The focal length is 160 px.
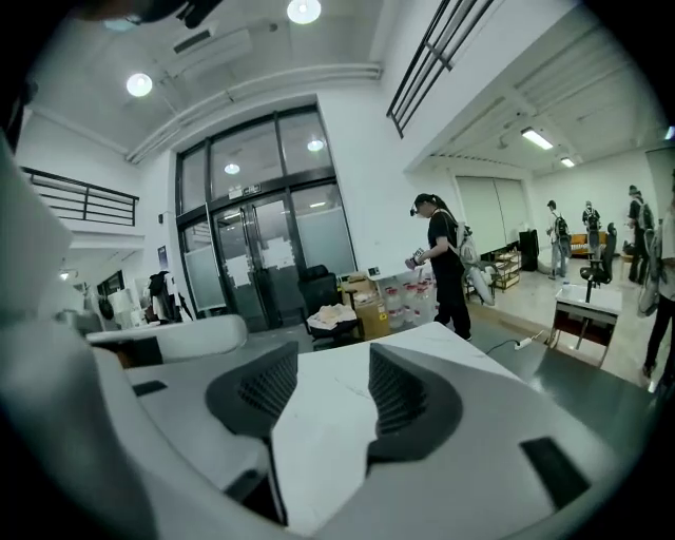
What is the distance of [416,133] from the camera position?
175.2 centimetres

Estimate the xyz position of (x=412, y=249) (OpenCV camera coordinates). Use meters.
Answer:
(1.351, -0.308, 2.614)

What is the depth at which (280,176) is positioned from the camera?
2.649 metres

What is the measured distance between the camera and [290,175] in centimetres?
263.0

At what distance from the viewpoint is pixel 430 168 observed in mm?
2478

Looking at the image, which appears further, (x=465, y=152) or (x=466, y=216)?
(x=466, y=216)

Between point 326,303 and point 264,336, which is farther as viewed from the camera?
point 264,336

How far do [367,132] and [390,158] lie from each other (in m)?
0.670

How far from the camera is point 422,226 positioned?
257.6 centimetres

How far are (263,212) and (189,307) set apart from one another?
259.6cm

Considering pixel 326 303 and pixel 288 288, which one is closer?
pixel 326 303

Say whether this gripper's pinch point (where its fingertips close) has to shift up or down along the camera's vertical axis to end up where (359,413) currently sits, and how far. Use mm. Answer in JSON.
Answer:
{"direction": "down", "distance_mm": 336}

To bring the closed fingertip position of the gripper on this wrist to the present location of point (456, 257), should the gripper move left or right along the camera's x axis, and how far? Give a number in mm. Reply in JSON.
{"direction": "right", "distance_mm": 1114}

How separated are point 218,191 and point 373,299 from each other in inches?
140.21

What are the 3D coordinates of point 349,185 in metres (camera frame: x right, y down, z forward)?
(0.236, -1.374, 2.492)

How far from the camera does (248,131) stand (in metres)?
2.555

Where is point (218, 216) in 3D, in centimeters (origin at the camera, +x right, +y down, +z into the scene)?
(-232.0, -100.2, 268.2)

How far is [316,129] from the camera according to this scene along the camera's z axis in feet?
8.701

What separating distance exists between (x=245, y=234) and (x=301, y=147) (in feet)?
6.650

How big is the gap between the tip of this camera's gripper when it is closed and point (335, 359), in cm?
58.3

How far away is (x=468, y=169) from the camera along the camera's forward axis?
97.94 inches

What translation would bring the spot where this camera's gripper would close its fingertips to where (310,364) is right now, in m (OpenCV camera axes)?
(-0.094, 0.342, 0.477)

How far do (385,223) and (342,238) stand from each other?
0.811m

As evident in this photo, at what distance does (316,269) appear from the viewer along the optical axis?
2.170 meters

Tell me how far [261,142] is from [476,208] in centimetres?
476.5
